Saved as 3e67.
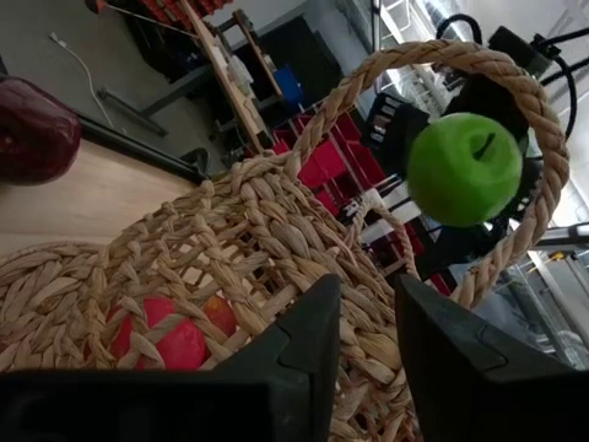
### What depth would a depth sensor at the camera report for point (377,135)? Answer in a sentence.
I'd say 14.6 inches.

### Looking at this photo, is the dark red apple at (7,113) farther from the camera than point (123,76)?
No.

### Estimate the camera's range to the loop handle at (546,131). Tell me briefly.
6.3 inches, roughly.

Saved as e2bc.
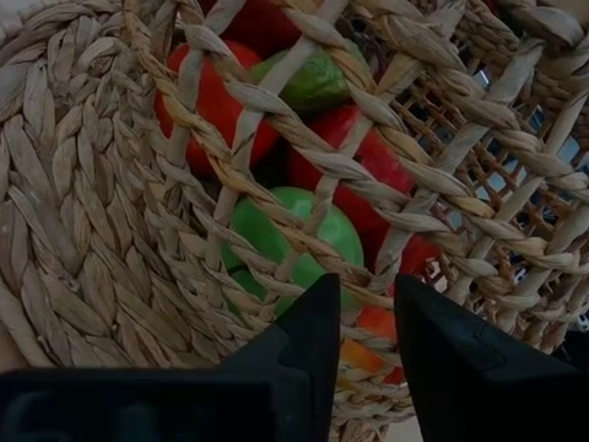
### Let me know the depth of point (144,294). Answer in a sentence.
It's roughly 8.4 inches from the lens.

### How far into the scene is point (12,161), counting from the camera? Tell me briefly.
7.8 inches.

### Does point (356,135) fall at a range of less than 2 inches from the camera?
No.

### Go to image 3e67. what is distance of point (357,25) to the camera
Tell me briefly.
About 172.7 inches from the camera.

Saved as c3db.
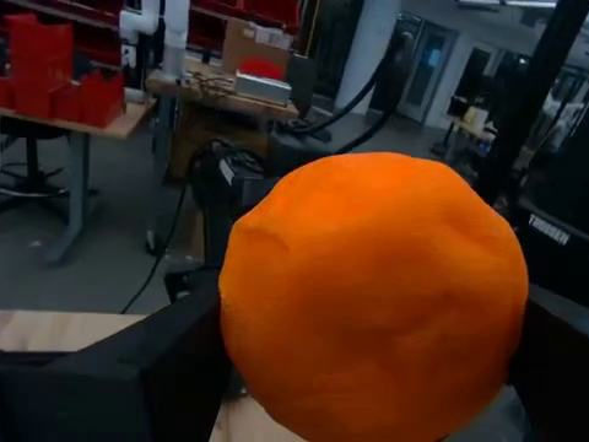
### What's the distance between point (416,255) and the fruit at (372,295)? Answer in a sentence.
It's about 0.5 inches.

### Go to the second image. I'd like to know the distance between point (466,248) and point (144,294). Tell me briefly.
Around 6.4 inches, point to point.

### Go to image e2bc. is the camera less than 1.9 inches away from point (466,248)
No.

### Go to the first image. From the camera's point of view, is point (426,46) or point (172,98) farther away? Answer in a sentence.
It's point (172,98).

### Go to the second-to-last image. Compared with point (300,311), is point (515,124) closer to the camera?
No.

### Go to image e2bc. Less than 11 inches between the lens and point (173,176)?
Yes.

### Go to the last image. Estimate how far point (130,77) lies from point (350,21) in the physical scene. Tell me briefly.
Around 128.5 inches, point to point.

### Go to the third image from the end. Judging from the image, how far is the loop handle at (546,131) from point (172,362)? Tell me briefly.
approx 7.3 inches

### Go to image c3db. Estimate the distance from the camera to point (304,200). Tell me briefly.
About 3.4 inches from the camera.

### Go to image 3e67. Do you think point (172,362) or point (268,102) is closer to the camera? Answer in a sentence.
Point (172,362) is the nearer one.

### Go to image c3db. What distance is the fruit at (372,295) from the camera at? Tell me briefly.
Around 3.0 inches.

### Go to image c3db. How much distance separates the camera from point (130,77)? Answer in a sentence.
The depth is 91.0 inches.

